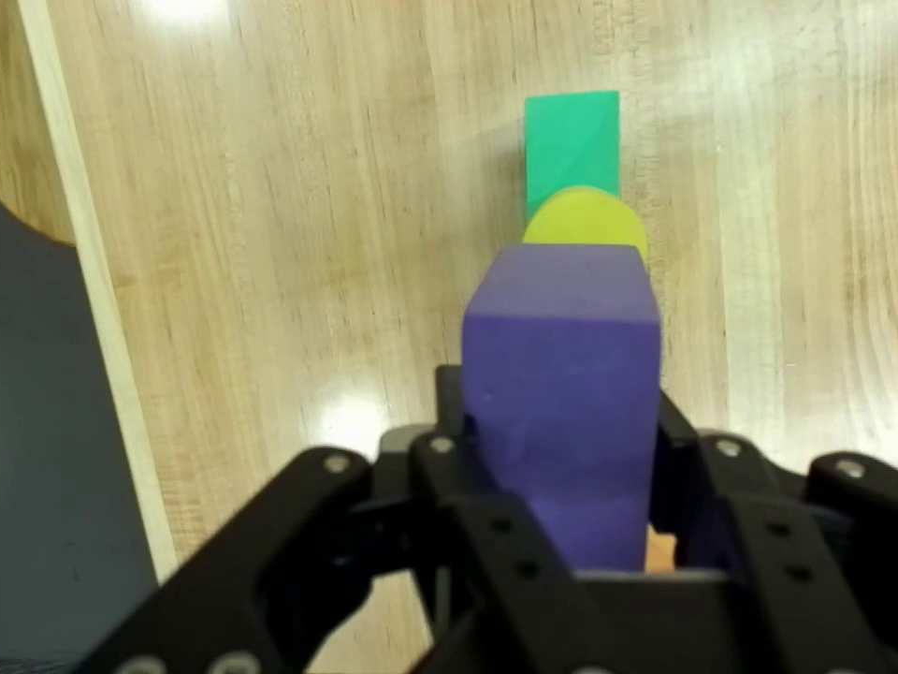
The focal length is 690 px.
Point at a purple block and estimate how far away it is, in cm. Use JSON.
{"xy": [563, 324], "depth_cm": 13.1}
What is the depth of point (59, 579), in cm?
184.5
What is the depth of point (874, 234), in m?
0.329
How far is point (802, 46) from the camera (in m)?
0.318
